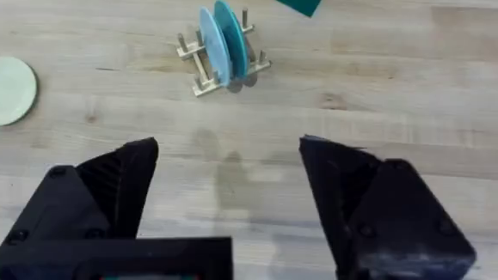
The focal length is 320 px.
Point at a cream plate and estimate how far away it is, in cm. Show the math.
Location: (2, 90)
Endpoints: (1, 57), (1, 125)
Span in the image = 125 - 57 = 68 px
Physical span ≈ 11.6 cm
Depth = focal length * physical span / span in the image = 320 * 11.6 / 68 = 54.6 cm
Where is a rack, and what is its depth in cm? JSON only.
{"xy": [208, 86], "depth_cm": 48.7}
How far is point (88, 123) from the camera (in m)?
0.50
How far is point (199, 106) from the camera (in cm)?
49.7
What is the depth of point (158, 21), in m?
0.52
